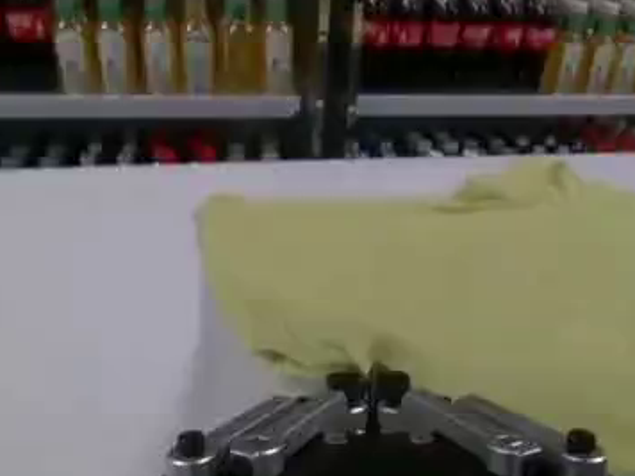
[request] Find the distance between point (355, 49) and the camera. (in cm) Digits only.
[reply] 103.1
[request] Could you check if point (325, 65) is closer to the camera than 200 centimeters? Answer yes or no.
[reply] Yes
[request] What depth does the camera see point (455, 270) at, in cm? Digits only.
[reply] 45.8
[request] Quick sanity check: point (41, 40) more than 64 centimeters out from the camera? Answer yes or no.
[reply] Yes
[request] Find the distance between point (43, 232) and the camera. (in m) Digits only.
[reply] 0.491
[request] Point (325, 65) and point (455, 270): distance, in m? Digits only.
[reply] 0.665
